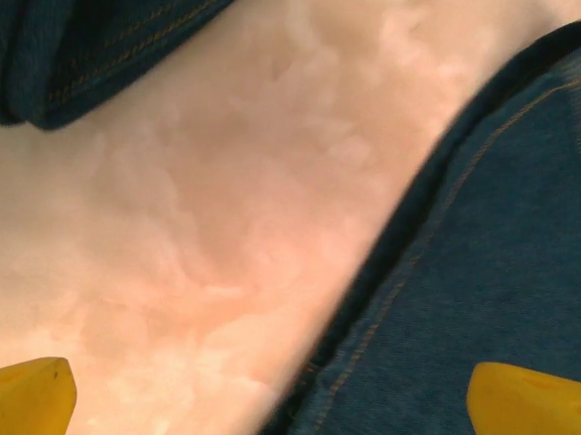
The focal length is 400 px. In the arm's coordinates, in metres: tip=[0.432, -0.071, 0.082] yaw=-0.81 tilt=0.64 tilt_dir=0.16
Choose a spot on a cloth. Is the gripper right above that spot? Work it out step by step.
Cloth: pixel (479, 273)
Spot straight below the gripper: (204, 333)
Gap right in the picture ≈ 0.137 m
Gap up in the picture ≈ 0.022 m
Picture right, in the arm's axes = (cos(yaw), sin(yaw)) = (cos(-0.81), sin(-0.81)) = (0.689, -0.724)
Picture up, in the arm's axes = (-sin(yaw), cos(yaw)) = (0.724, 0.689)
Move = gap right * picture right + gap up * picture up = 0.137 * (0.689, -0.724) + 0.022 * (0.724, 0.689) = (0.110, -0.084) m
Target = tip + move = (0.432, -0.071) + (0.110, -0.084) = (0.542, -0.155) m
Length of the move = sqrt(0.110^2 + (-0.084)^2) = 0.138 m
Lined up (within 0.02 m)? 0.138 >= 0.02, so no
